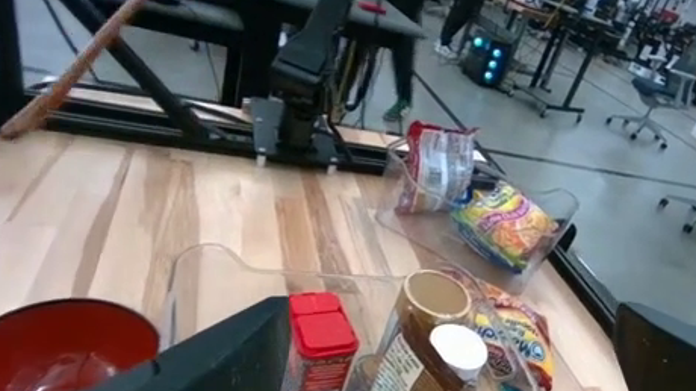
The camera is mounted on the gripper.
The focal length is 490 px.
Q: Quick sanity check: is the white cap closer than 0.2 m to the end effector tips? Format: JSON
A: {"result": false}
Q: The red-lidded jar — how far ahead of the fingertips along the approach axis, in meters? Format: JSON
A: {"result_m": 0.223}
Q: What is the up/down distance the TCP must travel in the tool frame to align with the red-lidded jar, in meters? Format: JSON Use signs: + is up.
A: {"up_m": -0.143}
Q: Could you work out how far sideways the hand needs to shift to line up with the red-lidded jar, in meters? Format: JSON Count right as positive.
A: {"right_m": -0.075}
